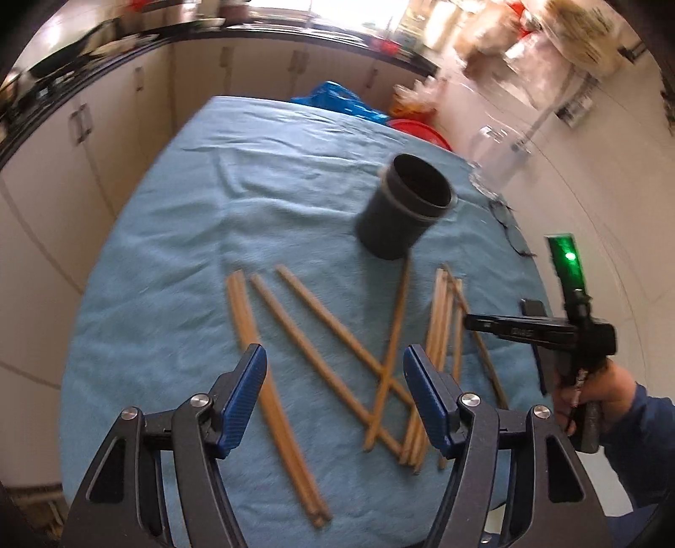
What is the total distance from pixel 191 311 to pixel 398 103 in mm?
1256

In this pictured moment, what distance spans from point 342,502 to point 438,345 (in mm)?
183

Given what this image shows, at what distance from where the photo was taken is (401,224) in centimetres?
25.1

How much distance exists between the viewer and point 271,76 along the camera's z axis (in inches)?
40.15

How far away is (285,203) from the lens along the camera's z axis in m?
0.30

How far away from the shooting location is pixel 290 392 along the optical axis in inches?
7.89

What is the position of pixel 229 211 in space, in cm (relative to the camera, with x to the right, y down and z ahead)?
(-12.1, -8.0, 27.2)

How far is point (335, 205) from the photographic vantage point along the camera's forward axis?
0.33m

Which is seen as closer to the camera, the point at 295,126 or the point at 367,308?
the point at 367,308

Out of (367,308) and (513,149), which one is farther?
(513,149)

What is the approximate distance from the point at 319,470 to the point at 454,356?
186mm

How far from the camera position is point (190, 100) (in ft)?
3.47

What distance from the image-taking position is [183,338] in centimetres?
19.3

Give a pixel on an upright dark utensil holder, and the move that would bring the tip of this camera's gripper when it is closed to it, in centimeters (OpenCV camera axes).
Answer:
(404, 210), offset (6.5, -10.1, 10.2)

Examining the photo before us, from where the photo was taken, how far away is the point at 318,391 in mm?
207

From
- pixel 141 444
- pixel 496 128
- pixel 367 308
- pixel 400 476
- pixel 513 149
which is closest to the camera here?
pixel 141 444

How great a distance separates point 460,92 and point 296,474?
131.2 cm

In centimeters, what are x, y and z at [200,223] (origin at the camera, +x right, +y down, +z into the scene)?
(-14.9, -6.3, 25.3)
